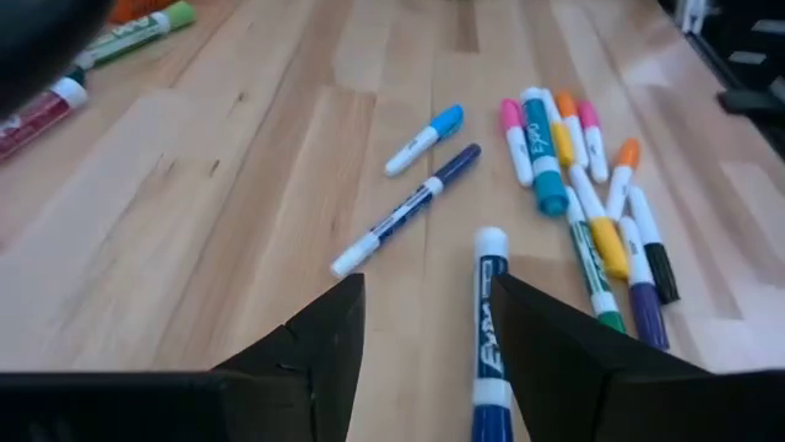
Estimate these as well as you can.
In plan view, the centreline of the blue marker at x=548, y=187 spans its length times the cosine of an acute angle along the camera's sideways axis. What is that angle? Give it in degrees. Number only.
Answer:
87
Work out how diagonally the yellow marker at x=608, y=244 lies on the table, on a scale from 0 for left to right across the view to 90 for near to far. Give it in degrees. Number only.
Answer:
89
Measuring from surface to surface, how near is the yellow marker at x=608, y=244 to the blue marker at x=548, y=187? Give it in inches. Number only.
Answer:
0.4
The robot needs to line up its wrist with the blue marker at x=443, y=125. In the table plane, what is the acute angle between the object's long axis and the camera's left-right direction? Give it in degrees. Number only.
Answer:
48
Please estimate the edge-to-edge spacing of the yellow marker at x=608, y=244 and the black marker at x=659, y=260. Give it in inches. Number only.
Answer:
0.5
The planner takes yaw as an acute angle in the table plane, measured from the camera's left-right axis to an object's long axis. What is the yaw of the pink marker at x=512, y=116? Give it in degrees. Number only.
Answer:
84
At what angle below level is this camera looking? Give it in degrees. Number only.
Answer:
51
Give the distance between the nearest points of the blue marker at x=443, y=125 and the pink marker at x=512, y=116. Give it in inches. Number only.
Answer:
1.2
